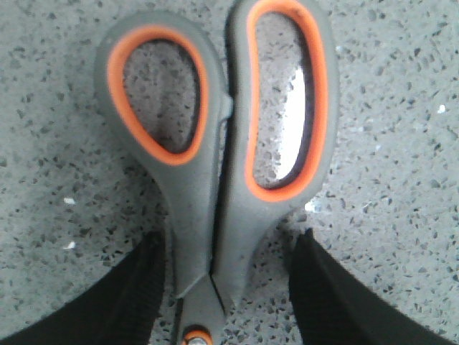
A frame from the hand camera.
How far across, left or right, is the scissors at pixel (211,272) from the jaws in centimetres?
Left by 0.6 cm
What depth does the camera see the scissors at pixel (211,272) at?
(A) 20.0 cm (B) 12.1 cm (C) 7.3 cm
(B) 12.1 cm
